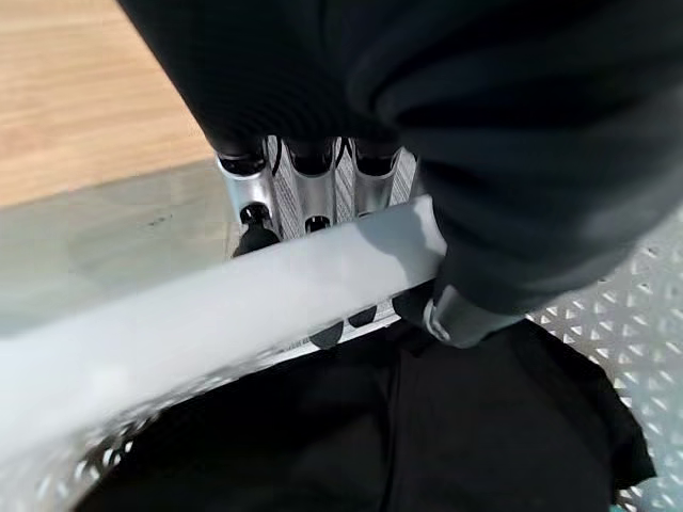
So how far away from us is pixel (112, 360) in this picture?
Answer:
6.4 cm
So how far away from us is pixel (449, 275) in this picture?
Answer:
8.2 cm
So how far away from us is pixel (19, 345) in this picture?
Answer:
6.0 cm
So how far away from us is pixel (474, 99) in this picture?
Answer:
4.4 cm
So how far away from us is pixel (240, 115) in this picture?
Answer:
7.1 cm
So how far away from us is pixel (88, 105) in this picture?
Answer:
17.6 cm
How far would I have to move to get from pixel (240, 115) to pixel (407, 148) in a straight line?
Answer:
3.7 cm
